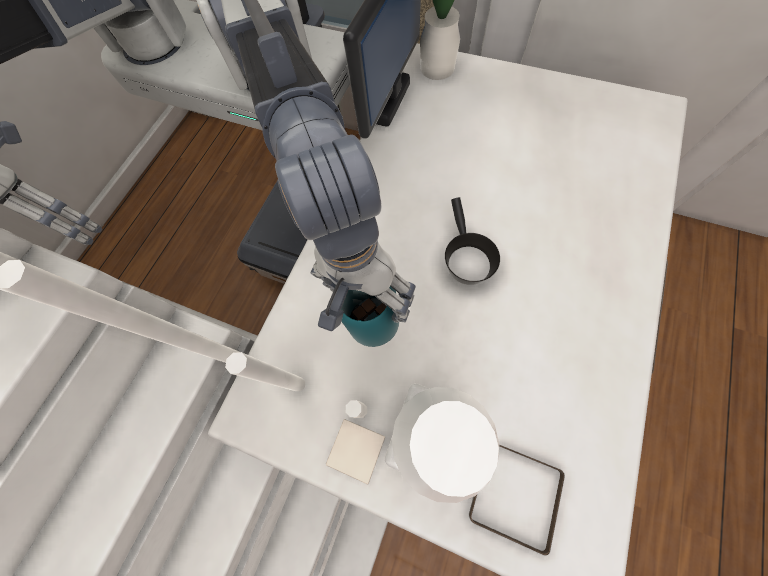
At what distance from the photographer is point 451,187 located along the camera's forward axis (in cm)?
88.4

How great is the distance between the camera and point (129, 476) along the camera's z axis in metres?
0.661

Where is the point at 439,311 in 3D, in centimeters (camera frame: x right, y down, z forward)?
(12.2, 5.2, 77.0)

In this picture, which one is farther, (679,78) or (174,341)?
(679,78)

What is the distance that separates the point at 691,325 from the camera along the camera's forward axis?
149.4 centimetres

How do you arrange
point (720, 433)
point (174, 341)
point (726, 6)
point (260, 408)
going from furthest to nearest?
point (720, 433) > point (726, 6) > point (260, 408) > point (174, 341)

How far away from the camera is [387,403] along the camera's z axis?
0.708 m

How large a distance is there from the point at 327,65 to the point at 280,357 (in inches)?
26.00

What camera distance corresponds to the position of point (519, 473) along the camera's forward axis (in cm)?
64.9

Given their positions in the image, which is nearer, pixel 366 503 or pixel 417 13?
pixel 366 503

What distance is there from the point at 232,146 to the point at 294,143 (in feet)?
6.691

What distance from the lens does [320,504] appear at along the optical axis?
3.225 ft

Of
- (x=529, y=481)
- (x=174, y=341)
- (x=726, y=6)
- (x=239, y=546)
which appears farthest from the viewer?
(x=726, y=6)

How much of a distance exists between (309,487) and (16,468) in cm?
64.4

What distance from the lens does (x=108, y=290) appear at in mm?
624

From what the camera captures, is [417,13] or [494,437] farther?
[417,13]

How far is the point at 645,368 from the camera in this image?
70.1cm

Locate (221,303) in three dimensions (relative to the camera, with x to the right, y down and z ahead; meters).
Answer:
(-0.775, 0.074, 1.666)

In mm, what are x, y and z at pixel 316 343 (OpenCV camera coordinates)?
(-147, 121, 761)

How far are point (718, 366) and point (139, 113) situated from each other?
300.3cm

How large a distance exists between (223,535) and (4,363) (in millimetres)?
559

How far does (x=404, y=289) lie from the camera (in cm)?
43.2

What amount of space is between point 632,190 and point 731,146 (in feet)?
2.395
